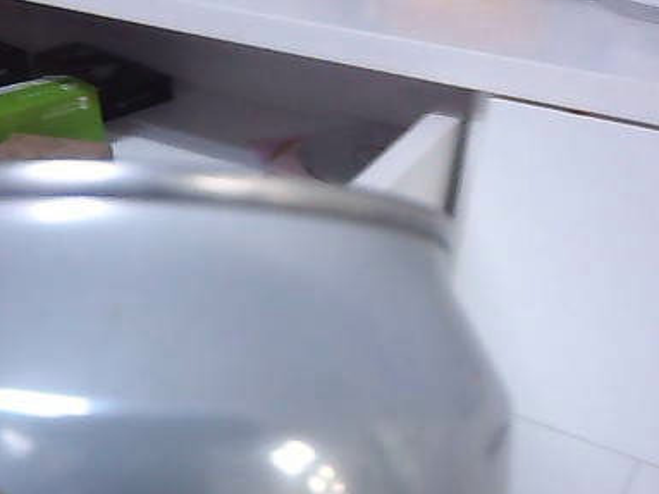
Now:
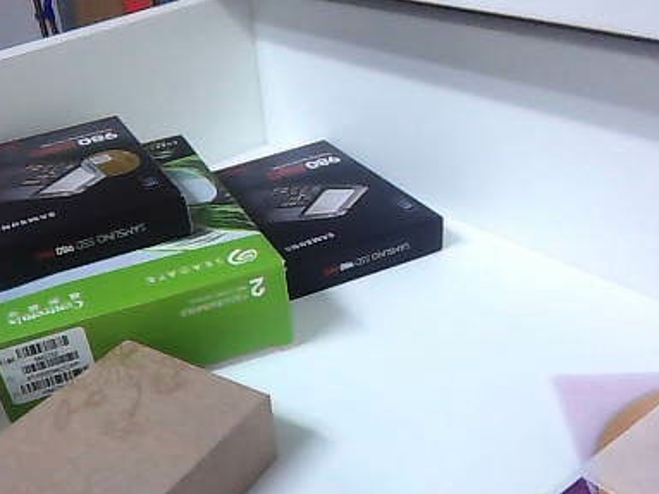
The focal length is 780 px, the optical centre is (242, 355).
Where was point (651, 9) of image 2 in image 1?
[112, 4]
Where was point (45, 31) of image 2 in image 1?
out of view
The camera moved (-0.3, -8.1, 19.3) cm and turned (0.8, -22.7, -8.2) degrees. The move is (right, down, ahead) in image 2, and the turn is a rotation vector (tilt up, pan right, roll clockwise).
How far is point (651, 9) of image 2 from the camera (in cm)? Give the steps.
Match in image 1: (112, 4)
Lens distortion: small
Without the rotation = (112, 4) rotated by (-0.8, 22.7, 8.2) degrees = (477, 16)
Shift in x = 477 − 651 = -174 px
Pixels from centre = 477 − 242 = 235 px
Depth = (focal length × move right − pixels from centre × move ahead) ÷ shift = (780 × (-0.3) − 235 × 19.3) ÷ (-174) = (-234 − 4535.5) ÷ (-174) = -4769.5 ÷ (-174) = 27.4 cm
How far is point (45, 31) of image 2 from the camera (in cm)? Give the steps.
Match in image 1: out of view, so can't triangulate
Depth by eye ≈ 203.5 cm
